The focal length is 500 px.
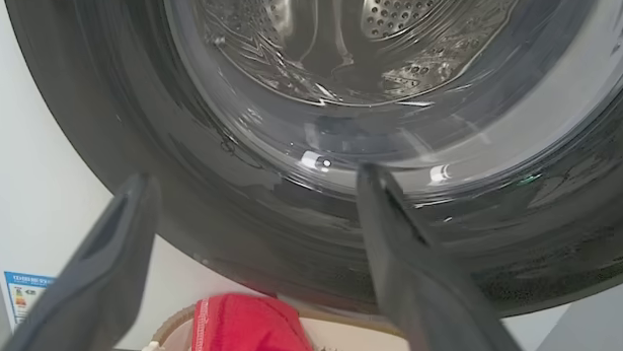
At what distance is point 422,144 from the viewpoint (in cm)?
39.3

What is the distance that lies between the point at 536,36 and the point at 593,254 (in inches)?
6.07

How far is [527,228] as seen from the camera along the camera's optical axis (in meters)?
0.368

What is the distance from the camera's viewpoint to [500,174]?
1.244ft

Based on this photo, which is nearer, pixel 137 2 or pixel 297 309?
pixel 137 2

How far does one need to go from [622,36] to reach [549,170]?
0.104 meters

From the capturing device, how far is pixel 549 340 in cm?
68.8

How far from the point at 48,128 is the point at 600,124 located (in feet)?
1.265

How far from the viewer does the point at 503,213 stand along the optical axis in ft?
1.232

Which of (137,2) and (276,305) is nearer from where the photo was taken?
(137,2)

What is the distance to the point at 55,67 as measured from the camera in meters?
0.285

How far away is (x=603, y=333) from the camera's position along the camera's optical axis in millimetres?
722

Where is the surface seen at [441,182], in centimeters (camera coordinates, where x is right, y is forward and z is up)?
(9.7, 38.8, -0.4)

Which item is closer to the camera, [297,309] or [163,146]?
[163,146]

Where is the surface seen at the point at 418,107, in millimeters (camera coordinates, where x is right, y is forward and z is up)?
(84, 393, 54)

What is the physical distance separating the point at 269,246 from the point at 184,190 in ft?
0.255

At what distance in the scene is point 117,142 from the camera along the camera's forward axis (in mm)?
324

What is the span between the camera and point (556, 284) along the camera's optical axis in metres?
0.357

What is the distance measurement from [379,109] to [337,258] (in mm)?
120

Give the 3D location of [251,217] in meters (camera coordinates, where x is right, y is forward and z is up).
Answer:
(-0.045, 0.373, -0.031)

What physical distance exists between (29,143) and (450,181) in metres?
0.314
